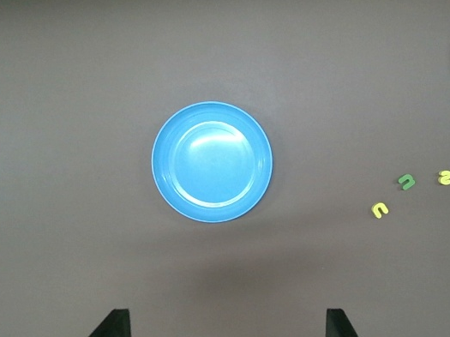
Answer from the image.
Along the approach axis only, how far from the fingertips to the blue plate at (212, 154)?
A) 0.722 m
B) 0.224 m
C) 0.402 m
C
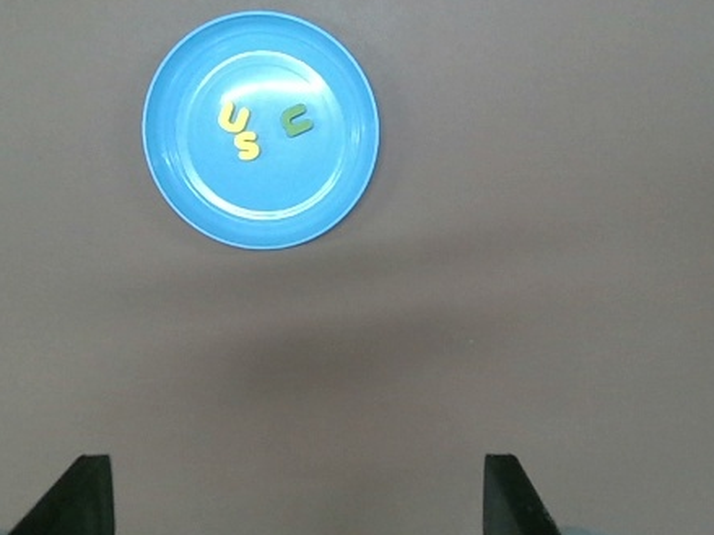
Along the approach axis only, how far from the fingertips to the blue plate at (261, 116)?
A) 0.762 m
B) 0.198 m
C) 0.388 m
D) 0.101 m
C
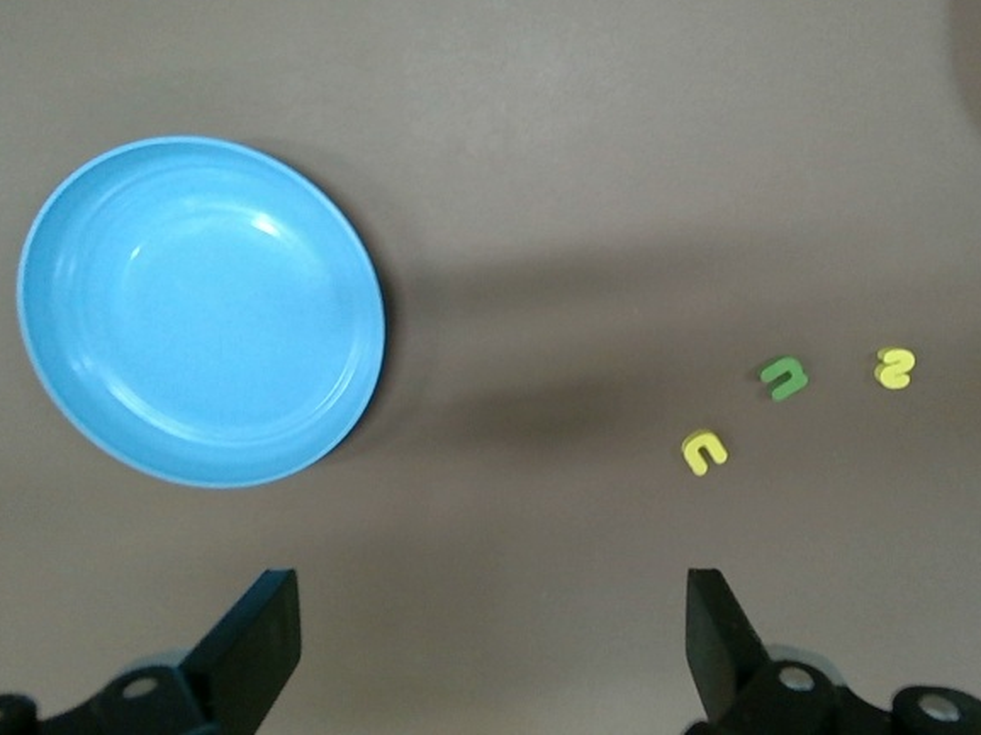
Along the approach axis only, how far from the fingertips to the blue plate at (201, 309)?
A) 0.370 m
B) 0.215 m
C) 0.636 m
B
